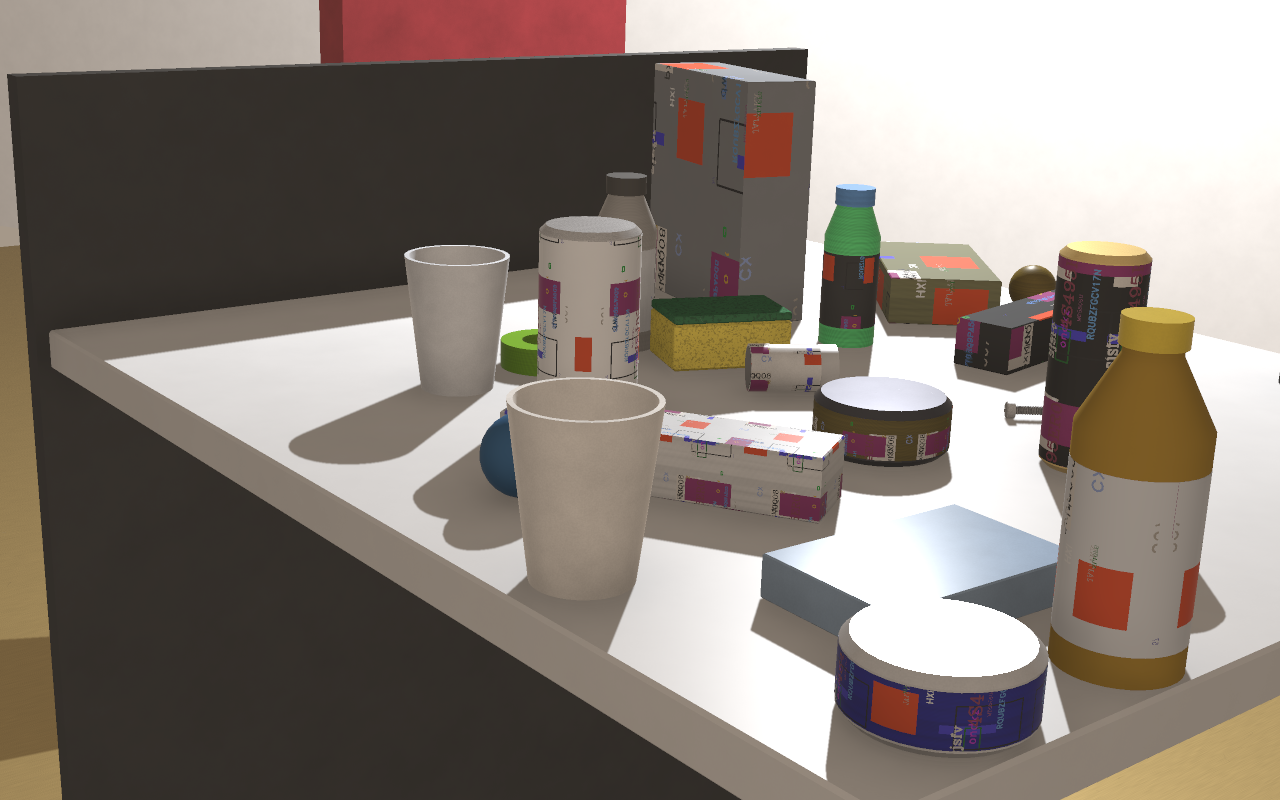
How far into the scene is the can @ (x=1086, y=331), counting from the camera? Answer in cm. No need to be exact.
~96 centimetres.

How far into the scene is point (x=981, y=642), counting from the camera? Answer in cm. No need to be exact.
~67 centimetres.

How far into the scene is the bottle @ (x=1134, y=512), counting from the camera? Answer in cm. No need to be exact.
~69 centimetres.

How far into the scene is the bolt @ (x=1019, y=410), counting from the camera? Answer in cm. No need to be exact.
~110 centimetres.

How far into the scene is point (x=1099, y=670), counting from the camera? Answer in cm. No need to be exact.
~71 centimetres.

